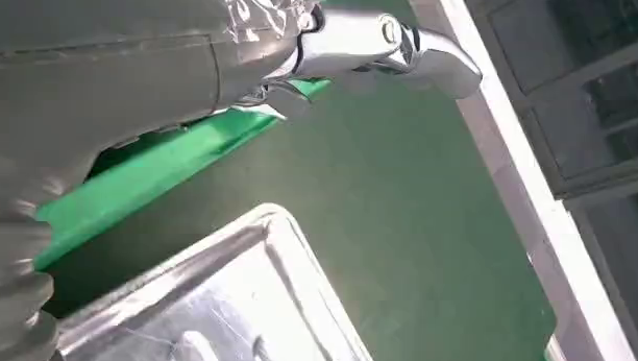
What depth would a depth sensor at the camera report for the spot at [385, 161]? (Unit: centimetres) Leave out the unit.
50.5

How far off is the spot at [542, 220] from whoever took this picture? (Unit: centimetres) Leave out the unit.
214.9

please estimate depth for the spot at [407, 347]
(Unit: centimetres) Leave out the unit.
43.6

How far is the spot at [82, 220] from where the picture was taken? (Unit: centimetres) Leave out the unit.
19.7

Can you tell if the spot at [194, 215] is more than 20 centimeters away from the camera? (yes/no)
Yes

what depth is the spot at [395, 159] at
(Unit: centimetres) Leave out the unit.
51.8

